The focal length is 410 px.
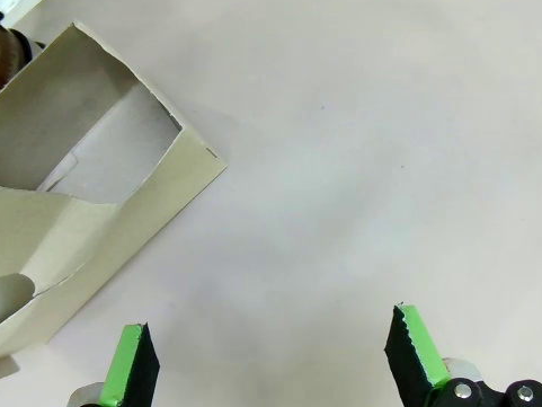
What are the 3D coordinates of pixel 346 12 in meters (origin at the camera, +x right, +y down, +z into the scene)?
(0.051, -0.127, 0.250)

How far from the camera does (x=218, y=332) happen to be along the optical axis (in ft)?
0.77

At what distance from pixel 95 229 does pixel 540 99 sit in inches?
11.09

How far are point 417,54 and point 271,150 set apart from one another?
11.5 cm

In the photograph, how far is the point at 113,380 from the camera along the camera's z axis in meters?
0.10

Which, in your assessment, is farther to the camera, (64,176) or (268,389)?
(64,176)

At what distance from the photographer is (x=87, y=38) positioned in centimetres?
17.1

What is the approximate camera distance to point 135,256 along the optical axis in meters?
0.24

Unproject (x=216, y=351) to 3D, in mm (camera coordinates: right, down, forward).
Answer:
(-32, 89, 234)

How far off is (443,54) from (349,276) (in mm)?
156

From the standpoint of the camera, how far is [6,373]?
9.63 inches

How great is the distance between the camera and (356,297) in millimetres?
230

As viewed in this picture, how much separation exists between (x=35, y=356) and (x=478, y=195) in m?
0.32

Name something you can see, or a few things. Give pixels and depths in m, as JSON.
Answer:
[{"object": "carrier", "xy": [58, 241], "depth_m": 0.149}]

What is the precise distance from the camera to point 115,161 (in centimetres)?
25.2

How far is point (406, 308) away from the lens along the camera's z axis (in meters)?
0.12
